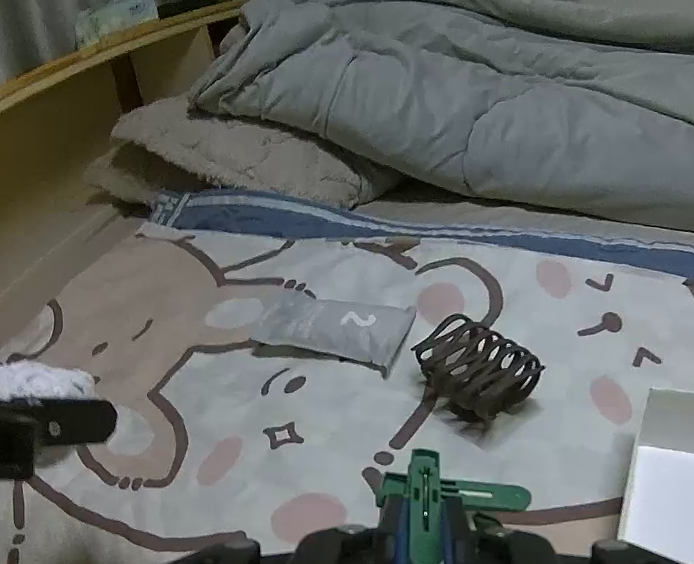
**Is the spot at 598,455 less than 9 inches from the camera? True or false?**
False

**Estimate the true distance between the spot at 602,280 and the spot at 273,334. Answer in inches.**
It comes to 11.5 inches.

**Estimate depth: the spot at 506,131. Answer in inches.**
24.2 inches.

